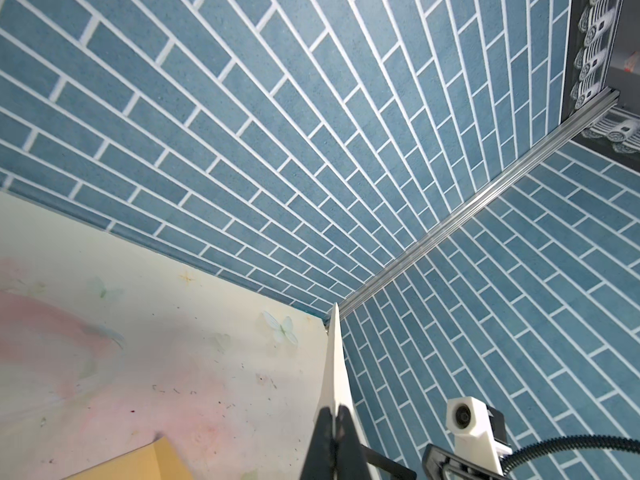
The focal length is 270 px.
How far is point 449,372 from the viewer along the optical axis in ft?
2.072

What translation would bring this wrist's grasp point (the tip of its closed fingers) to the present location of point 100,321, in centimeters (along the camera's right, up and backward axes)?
(-30.0, -4.5, -28.1)

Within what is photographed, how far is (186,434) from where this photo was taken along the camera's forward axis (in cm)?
35.0

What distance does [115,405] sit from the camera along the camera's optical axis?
31.8cm

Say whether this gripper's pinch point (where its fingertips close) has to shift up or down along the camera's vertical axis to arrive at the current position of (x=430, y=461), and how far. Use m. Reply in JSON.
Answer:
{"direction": "down", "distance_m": 0.078}

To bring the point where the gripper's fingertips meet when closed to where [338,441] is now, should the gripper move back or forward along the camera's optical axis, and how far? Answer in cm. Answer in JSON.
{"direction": "back", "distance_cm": 1.7}

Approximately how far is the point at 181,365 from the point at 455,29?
677 mm

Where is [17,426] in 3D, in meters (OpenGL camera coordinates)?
(-0.286, -0.163, -0.253)

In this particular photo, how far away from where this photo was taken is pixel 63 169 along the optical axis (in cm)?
42.5

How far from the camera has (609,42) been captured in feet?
1.904

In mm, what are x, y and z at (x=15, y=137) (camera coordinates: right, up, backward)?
(-400, 126, -387)

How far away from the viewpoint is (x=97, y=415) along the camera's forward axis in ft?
0.983

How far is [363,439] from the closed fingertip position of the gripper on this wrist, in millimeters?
730

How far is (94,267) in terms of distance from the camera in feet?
1.367

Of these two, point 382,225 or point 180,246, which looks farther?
point 382,225

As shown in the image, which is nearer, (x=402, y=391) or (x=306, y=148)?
(x=306, y=148)

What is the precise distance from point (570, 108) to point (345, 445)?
0.932 meters

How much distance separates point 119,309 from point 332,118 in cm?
44.3

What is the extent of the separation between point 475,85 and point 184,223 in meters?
0.627

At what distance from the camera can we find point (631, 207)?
554 mm

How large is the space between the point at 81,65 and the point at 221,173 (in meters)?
0.200

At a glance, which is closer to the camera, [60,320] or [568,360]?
[60,320]

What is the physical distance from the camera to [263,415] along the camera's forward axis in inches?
18.11

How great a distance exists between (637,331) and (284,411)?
2.250 feet

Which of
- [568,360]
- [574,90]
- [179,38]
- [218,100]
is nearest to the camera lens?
[179,38]

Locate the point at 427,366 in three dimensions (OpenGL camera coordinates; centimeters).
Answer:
(28.1, -31.1, -66.7)

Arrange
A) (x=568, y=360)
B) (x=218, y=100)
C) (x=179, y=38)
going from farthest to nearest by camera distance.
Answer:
1. (x=568, y=360)
2. (x=218, y=100)
3. (x=179, y=38)
